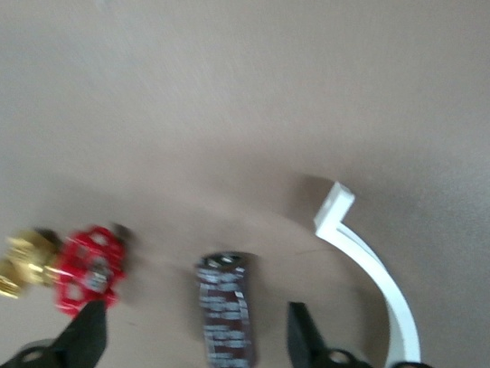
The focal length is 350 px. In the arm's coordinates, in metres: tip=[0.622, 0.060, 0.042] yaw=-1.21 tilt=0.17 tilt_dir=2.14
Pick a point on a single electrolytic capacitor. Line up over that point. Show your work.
Single electrolytic capacitor: pixel (225, 312)
Where the gripper would land: (204, 307)
Error right in the image ≈ 0.012 m
Error up in the image ≈ -0.002 m
Image right, in the arm's axes = (cos(yaw), sin(yaw)) = (cos(-1.21), sin(-1.21)) = (0.353, -0.936)
Image up, in the arm's axes = (-sin(yaw), cos(yaw)) = (0.936, 0.353)
Move = error right · image right + error up · image up = 0.012 · (0.353, -0.936) + (-0.002) · (0.936, 0.353) = (0.002, -0.012) m
Goal = tip + move = (0.622, 0.060) + (0.002, -0.012) = (0.624, 0.048) m
Distance to move = √(0.002² + (-0.012)²) = 0.012 m
Already lined up (within 0.02 m)? 0.012 < 0.02, so yes
